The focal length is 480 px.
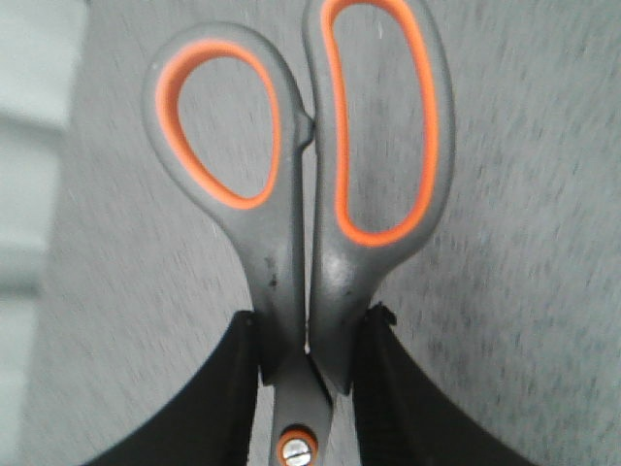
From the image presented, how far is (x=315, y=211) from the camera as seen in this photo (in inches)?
4.50

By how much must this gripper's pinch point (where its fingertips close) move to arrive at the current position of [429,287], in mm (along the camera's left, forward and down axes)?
(-69, 163, 10)

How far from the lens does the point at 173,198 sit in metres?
0.394

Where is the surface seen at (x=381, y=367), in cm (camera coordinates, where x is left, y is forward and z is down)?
(-1.3, 8.8, 2.8)

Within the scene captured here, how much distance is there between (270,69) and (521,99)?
0.210 m

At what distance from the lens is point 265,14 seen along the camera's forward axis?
38.3 centimetres

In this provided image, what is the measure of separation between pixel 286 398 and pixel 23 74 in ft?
1.404

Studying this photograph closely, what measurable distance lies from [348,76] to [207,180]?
0.791 feet

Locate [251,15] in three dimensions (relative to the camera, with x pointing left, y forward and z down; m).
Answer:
(0.048, 0.390, -0.161)

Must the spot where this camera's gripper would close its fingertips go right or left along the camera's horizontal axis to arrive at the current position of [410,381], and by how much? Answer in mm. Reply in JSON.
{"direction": "right", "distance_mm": 18}

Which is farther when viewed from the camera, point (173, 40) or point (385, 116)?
point (385, 116)

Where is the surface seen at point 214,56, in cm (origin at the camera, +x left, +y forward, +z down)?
(2.4, 11.8, -3.8)

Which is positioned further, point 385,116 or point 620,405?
point 385,116

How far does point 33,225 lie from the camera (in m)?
0.429

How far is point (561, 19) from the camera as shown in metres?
0.274

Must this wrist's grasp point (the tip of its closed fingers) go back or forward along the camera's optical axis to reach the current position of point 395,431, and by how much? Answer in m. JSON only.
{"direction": "back", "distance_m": 0.042}

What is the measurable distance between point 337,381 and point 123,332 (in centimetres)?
32.3

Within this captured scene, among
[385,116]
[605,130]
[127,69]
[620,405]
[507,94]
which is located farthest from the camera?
[127,69]

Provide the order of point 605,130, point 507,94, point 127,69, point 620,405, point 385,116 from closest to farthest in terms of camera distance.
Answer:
point 620,405
point 605,130
point 507,94
point 385,116
point 127,69

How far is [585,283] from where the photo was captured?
243 millimetres

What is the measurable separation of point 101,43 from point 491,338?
1.468 ft

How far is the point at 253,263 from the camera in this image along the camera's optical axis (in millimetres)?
116

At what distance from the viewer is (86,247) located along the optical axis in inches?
17.09

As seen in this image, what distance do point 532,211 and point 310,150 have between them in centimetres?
13.0

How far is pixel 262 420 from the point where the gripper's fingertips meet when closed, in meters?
0.229

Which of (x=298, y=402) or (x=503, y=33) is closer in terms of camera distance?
(x=298, y=402)

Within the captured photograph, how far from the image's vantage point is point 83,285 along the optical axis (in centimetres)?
42.6
